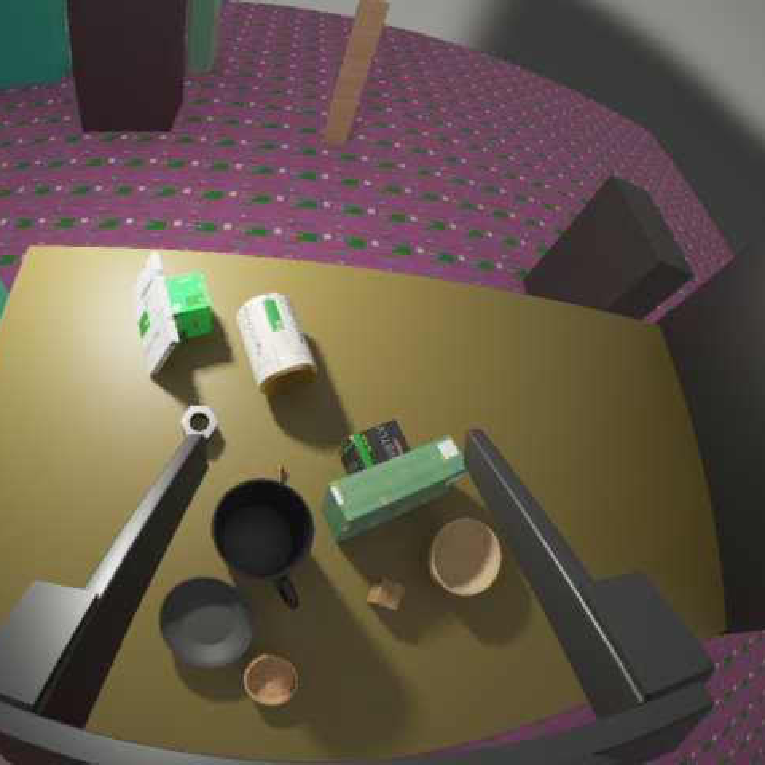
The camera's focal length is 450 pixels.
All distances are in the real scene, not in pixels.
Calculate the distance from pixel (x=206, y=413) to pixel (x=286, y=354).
Roughly 11.7 cm
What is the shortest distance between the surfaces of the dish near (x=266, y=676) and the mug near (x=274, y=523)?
Roughly 6.4 cm
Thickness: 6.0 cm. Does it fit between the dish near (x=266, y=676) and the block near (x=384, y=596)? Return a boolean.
True
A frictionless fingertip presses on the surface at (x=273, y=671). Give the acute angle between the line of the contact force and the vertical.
Roughly 0°
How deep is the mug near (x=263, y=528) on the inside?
Roughly 11.5 cm
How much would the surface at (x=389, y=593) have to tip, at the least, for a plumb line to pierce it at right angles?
Roughly 1°
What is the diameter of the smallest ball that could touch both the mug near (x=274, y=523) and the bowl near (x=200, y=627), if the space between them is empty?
Roughly 1.4 cm
